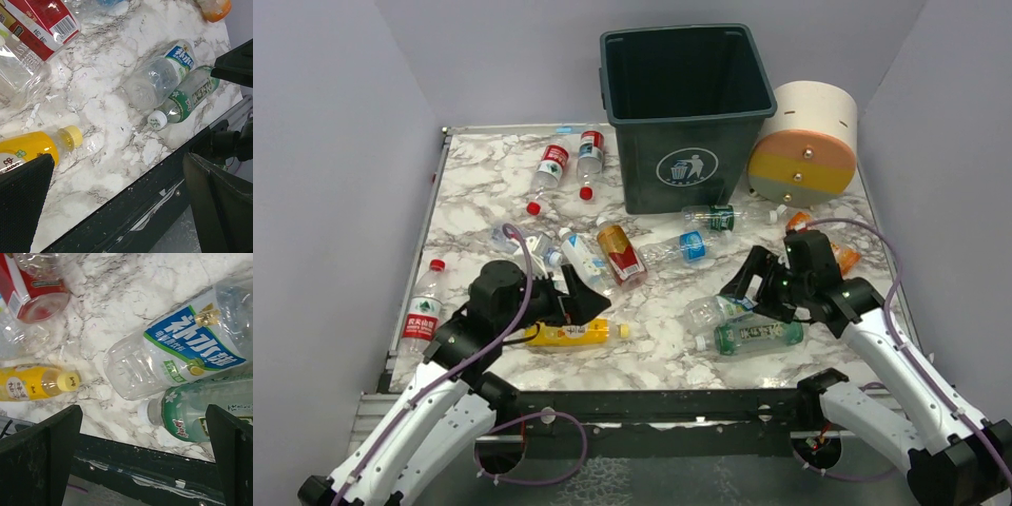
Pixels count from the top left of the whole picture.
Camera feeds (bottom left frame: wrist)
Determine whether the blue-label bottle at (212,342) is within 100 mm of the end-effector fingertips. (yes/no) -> yes
